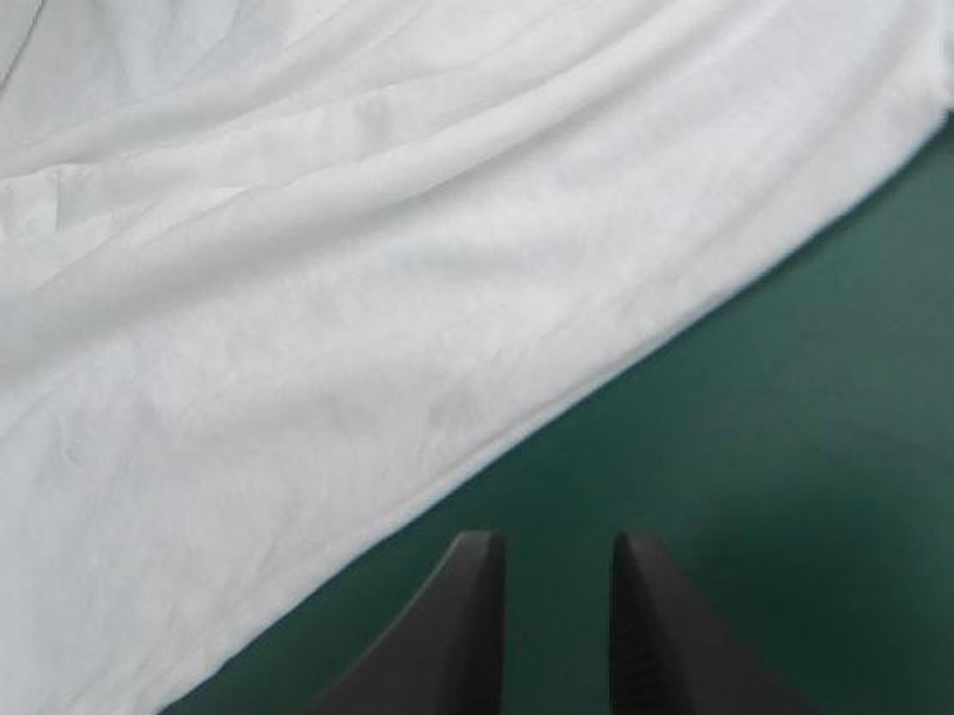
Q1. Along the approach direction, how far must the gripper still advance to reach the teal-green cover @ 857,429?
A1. approximately 8.3 cm

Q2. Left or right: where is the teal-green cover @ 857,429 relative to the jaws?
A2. right

